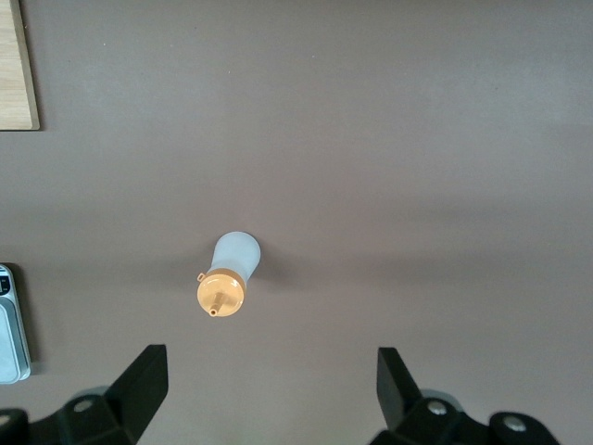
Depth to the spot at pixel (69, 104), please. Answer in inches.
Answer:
That's 20.1in.
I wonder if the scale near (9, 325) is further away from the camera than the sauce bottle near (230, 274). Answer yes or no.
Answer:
Yes.
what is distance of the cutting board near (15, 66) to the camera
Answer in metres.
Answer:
Maybe 0.483m.
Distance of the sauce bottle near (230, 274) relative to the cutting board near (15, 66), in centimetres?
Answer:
It's about 41.8cm.
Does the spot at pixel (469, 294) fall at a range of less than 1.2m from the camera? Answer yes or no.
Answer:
Yes.
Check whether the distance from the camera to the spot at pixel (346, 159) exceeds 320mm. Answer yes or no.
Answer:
Yes.
